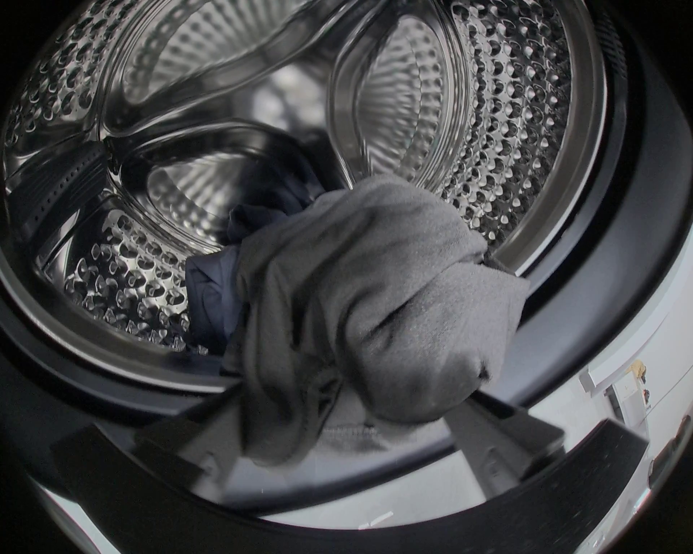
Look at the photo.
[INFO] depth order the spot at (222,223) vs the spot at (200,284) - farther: The spot at (222,223)
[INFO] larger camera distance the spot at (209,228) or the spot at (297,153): The spot at (209,228)
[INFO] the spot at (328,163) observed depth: 213 millimetres
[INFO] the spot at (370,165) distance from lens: 239 millimetres
